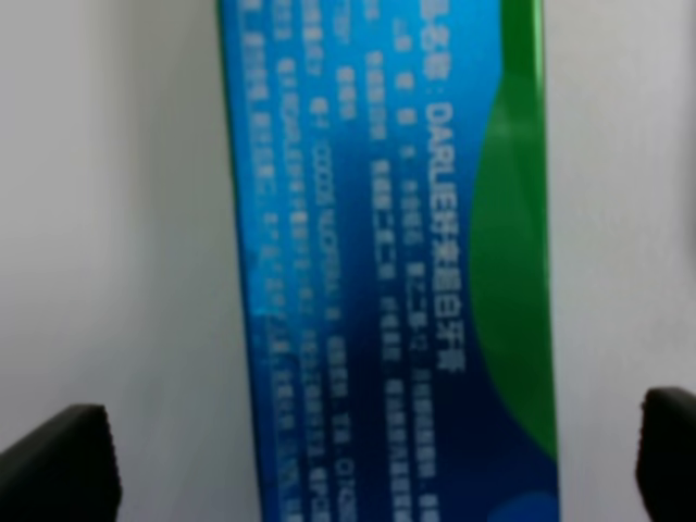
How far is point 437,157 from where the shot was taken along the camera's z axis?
0.290 feet

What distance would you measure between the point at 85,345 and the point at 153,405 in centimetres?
2.1

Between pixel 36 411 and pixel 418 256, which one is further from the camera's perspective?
pixel 36 411

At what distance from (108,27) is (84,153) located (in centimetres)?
2.8

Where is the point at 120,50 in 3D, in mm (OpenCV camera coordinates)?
(-51, -47, 147)

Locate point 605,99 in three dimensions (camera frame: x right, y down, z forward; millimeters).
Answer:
(54, -35, 142)

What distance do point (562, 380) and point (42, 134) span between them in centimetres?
13.0

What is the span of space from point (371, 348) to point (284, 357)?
1.2cm

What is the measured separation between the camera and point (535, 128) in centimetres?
8.8

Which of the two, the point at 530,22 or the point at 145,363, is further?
the point at 145,363

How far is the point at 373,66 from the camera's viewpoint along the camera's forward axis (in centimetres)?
8.8

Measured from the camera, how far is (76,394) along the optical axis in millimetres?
157

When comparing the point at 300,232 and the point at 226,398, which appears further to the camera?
the point at 226,398

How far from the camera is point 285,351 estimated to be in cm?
9.2

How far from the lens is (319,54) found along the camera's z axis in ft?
0.29

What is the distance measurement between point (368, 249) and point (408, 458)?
0.03 meters

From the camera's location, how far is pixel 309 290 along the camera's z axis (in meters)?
0.09

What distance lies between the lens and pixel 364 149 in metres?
0.09

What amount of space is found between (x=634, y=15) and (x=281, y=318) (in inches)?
4.07

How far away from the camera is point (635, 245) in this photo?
0.15 meters

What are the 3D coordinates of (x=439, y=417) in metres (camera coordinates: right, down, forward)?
(0.012, 0.021, 0.092)
